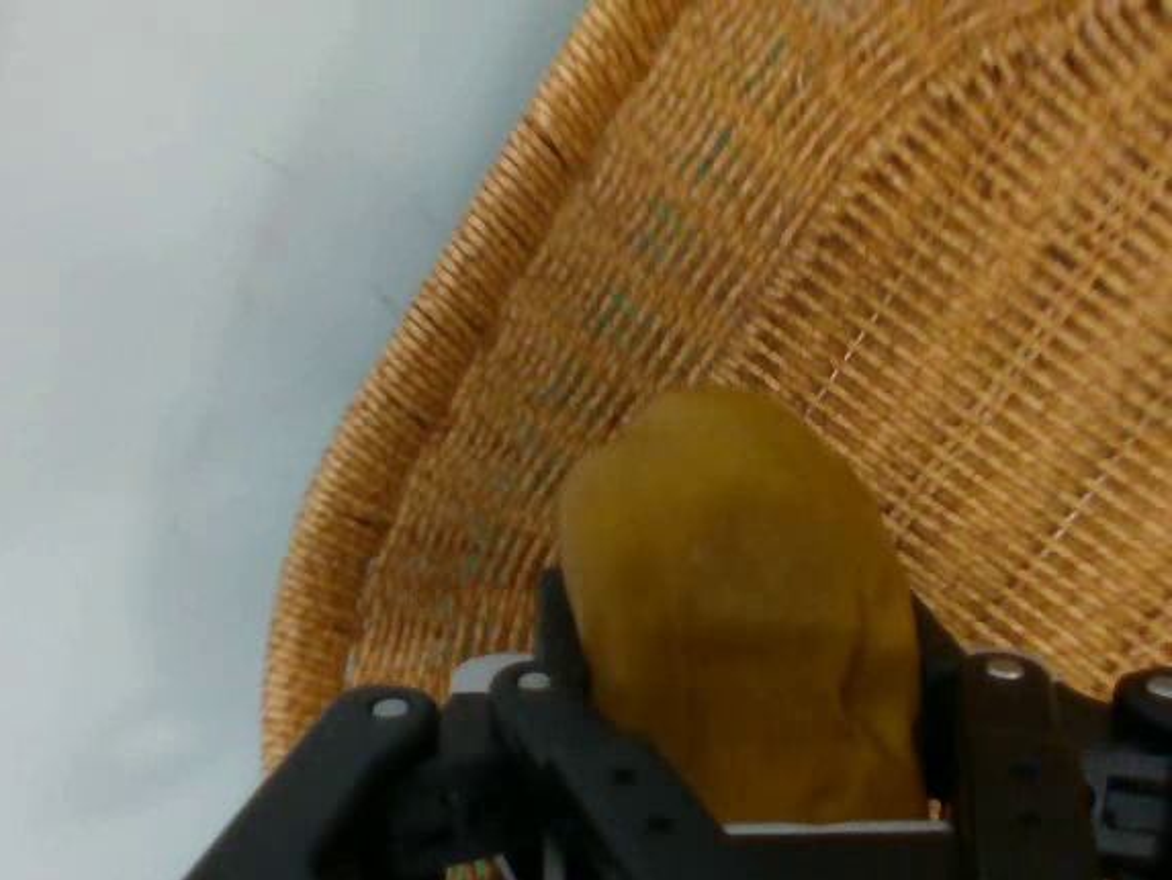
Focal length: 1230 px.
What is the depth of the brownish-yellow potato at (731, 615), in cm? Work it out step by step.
Real span ≈ 4.4 cm
Edge pixels: (582, 640), (909, 586)
Span in pixels = √((909 − 582)² + (640 − 586)²) = 331 px
Distance = focal length × real span / span in pixels = 1230 × 4.4 / 331 = 16.4 cm
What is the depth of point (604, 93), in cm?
26.0
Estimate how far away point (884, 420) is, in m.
0.291
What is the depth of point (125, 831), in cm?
37.5
